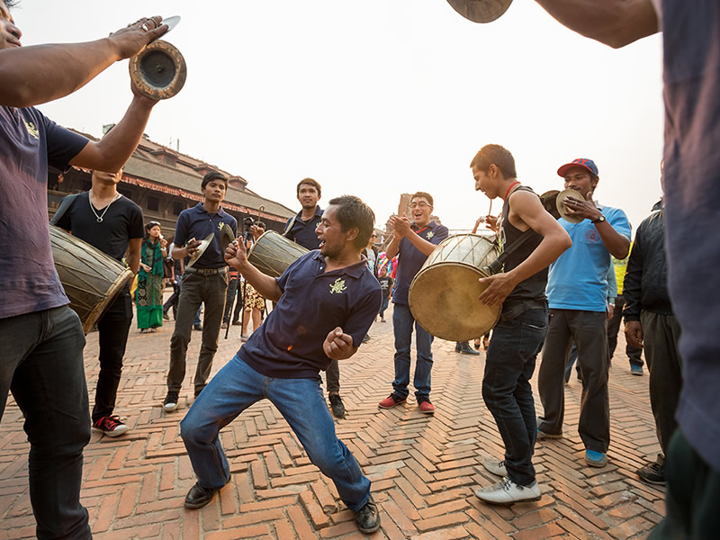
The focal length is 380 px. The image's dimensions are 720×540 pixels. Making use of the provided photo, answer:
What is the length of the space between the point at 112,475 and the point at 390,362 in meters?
4.53

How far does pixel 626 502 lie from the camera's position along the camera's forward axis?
2628 mm

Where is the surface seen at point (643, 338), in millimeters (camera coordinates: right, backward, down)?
(2244, -3098, 547)

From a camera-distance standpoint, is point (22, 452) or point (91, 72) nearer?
point (91, 72)

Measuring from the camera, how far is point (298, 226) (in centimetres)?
453

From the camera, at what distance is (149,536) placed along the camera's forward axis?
2024 millimetres

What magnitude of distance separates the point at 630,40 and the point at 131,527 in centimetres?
313

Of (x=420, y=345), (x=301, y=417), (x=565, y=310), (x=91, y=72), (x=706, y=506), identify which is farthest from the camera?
(x=420, y=345)

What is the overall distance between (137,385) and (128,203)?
7.22 feet

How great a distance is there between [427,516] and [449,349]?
5.71 m

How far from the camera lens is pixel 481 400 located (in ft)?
15.0

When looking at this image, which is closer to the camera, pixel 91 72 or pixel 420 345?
pixel 91 72

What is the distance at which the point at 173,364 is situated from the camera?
371 cm

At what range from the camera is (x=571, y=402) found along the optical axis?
4.72 meters

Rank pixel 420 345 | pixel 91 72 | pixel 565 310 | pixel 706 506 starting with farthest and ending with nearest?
1. pixel 420 345
2. pixel 565 310
3. pixel 91 72
4. pixel 706 506

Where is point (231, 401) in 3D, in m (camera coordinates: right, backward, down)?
(-0.78, -2.29, 0.80)

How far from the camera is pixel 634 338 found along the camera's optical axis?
323 centimetres

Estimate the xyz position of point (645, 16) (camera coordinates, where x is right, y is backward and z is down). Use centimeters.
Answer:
(83, -114, -74)

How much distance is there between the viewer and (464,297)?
8.61 feet

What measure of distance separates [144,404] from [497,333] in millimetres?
3478

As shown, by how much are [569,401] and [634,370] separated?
9.23 ft

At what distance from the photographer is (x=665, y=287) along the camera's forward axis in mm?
2793

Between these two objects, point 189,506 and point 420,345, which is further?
point 420,345
